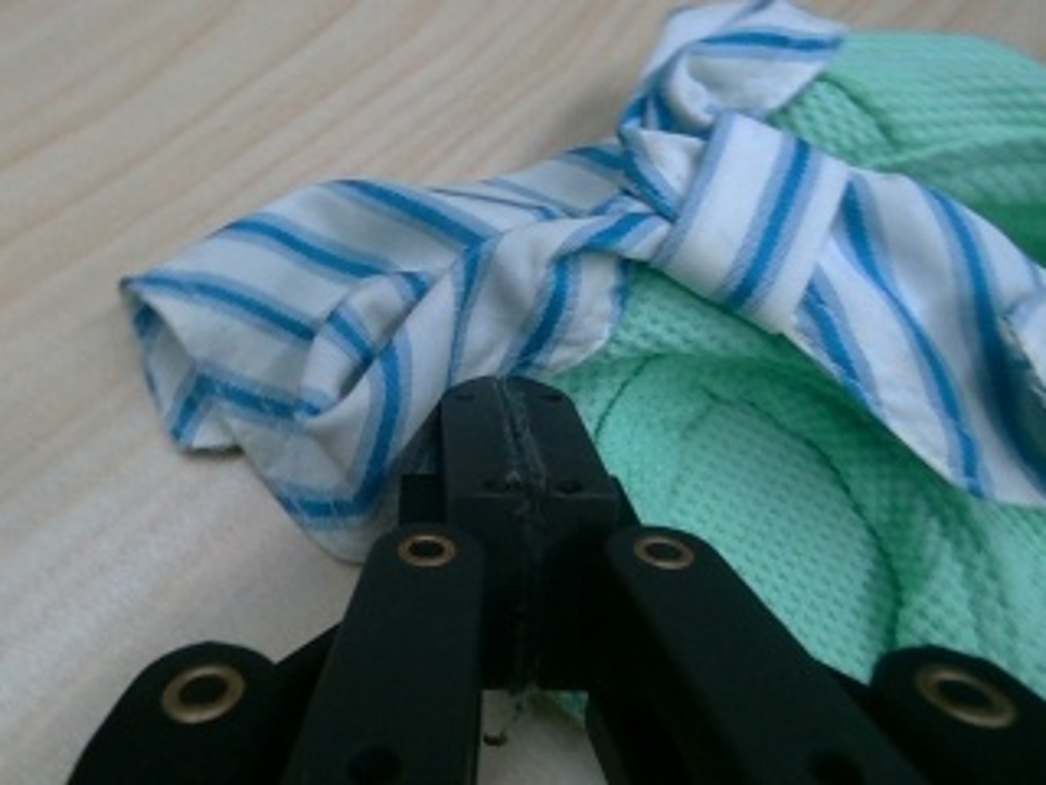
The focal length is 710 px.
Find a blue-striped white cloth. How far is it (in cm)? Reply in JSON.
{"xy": [387, 289], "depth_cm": 9.9}
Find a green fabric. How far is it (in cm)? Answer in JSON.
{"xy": [887, 564], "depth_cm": 11.7}
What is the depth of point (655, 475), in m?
0.118
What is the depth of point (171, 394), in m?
0.114
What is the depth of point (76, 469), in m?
0.108
